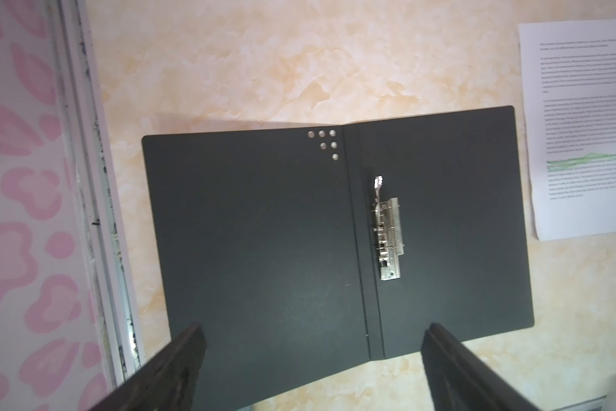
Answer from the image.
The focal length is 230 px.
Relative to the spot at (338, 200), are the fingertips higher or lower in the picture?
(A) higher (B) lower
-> (B) lower
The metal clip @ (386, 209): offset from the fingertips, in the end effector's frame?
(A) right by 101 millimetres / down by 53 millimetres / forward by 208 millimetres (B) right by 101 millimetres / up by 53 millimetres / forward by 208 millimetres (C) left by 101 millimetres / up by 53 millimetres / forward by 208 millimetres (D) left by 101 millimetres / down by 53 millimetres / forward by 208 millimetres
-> (A) right by 101 millimetres / down by 53 millimetres / forward by 208 millimetres
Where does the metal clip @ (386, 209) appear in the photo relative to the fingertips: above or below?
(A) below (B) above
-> (B) above
